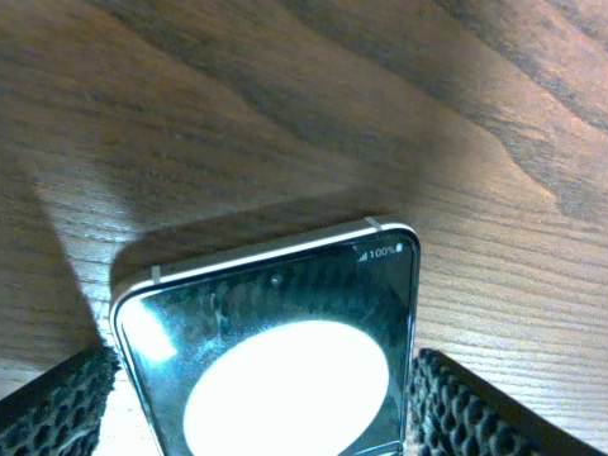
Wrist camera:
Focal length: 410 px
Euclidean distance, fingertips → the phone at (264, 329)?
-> 1.1 cm
